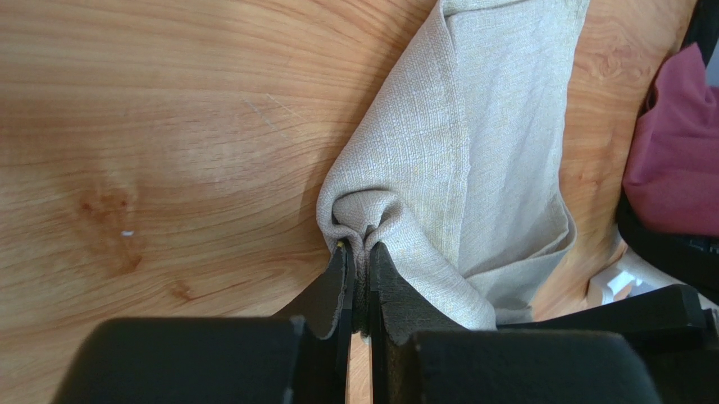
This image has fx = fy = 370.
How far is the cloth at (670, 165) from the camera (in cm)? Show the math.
Physical span ≈ 21.0 cm
Edges: (670, 57), (670, 233)
Span in the image = 233 - 57 = 176 px
Distance from the camera = focal length · physical span / span in the image = 370 · 21.0 / 176 = 44.1 cm
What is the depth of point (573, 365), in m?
0.03
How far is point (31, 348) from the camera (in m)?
0.10
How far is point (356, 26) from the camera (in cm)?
13.7
